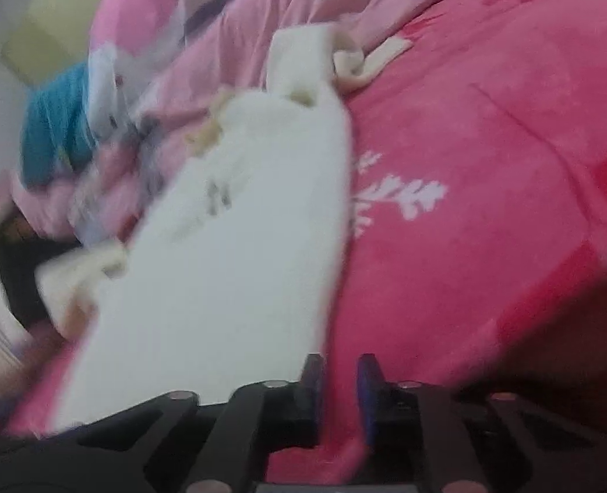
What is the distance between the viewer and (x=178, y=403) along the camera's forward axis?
0.268ft

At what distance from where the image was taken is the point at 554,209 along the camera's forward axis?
16.5cm

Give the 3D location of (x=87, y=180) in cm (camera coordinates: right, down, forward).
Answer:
(-54.6, -16.9, 98.9)

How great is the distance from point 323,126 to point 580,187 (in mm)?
248

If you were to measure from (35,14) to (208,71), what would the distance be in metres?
2.089

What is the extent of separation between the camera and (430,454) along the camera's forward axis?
61mm

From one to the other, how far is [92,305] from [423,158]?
0.567 m

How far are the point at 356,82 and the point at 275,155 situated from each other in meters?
0.130

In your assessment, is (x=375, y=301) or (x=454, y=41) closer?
(x=375, y=301)

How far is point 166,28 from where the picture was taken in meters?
0.781

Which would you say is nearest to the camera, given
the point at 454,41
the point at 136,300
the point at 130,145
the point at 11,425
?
the point at 454,41

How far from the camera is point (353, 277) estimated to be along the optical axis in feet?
0.755

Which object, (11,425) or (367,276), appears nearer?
(367,276)

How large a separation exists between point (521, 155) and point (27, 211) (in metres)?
1.280

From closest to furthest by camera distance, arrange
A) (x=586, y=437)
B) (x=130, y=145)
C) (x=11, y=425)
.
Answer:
(x=586, y=437) < (x=11, y=425) < (x=130, y=145)

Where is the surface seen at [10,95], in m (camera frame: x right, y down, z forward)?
(-1.780, -0.924, 2.063)

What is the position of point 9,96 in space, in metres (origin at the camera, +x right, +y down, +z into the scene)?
(-1.776, -0.911, 2.049)

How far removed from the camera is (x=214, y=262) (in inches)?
14.43

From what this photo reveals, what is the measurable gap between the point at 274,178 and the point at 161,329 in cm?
16.8

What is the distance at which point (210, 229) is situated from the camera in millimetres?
447

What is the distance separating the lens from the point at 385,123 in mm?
341

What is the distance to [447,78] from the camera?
32.2 cm
